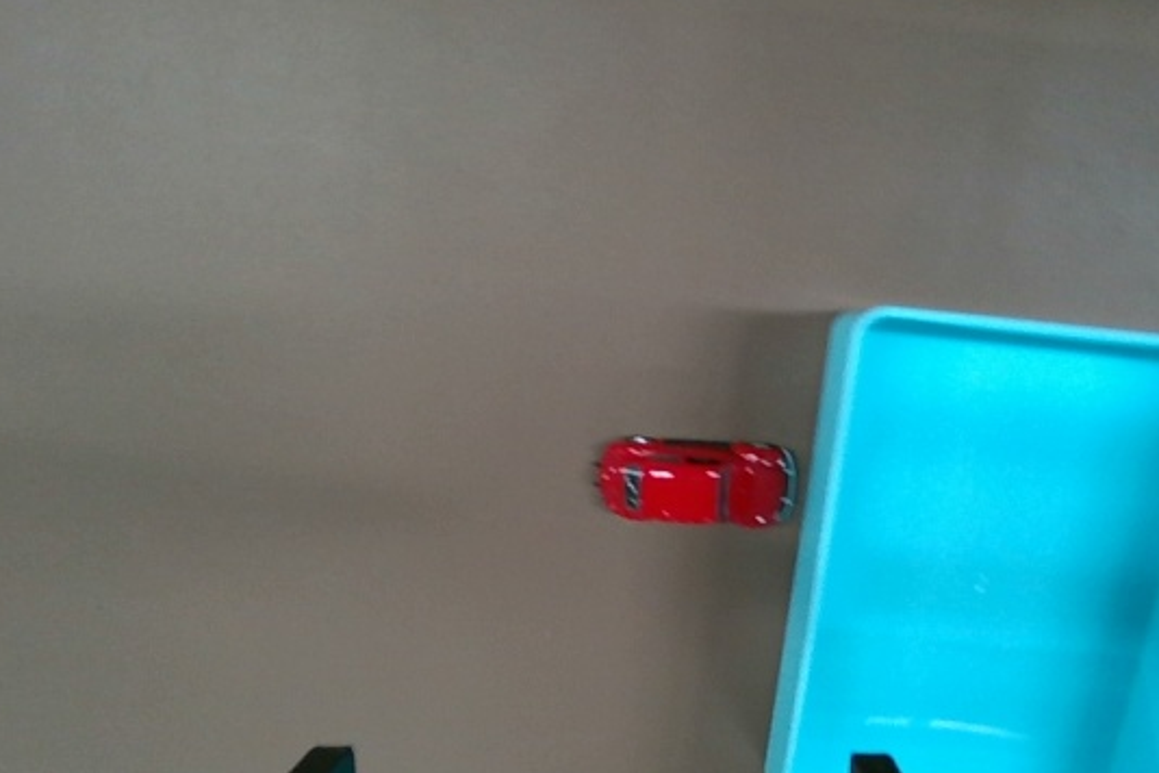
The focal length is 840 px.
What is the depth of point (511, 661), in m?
0.498
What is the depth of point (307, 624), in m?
0.493
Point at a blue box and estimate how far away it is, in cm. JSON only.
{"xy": [1073, 533], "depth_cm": 47.5}
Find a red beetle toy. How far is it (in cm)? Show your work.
Location: (652, 478)
Endpoints: (597, 476), (794, 487)
Span in the image = √((794 - 597)² + (487 - 476)²) = 197 px
Physical span ≈ 10.2 cm
Distance = focal length · physical span / span in the image = 840 · 10.2 / 197 = 43.5 cm
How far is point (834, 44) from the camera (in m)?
0.410
